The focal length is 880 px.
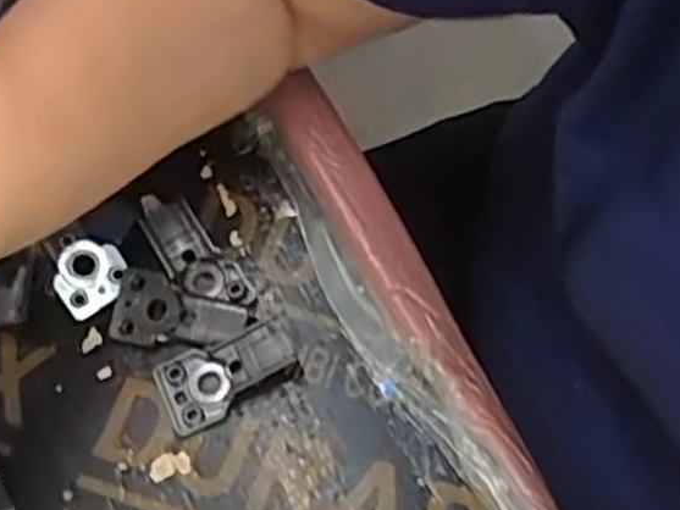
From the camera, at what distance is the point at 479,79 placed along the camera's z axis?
62.2 centimetres

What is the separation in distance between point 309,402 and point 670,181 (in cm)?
18.5

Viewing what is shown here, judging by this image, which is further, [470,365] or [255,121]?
[255,121]

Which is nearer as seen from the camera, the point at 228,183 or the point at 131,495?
the point at 131,495

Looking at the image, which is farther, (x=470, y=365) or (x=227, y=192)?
(x=227, y=192)

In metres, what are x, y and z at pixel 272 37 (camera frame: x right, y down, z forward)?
(-0.029, -0.095, 0.385)

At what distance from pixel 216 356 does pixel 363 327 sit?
0.217ft

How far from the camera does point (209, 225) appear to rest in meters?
0.42

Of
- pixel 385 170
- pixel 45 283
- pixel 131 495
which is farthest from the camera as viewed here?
pixel 385 170

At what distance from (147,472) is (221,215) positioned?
12.3 cm

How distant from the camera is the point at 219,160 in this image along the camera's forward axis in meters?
0.43

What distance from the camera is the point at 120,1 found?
34.0 centimetres

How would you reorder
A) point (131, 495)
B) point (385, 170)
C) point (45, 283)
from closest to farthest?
point (131, 495), point (45, 283), point (385, 170)

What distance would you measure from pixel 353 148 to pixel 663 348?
18.1cm

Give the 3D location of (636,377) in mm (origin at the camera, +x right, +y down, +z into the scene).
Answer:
(101, 42, 301)

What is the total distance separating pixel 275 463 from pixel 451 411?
0.254ft

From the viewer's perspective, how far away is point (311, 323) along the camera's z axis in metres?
0.40

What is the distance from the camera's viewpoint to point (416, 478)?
366 millimetres

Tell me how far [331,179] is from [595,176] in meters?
0.15

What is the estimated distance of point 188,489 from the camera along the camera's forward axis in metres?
0.37

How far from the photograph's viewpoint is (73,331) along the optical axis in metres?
0.40

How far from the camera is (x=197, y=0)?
1.172 feet

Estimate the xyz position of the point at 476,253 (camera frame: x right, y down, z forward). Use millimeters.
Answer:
(79, -1, 510)
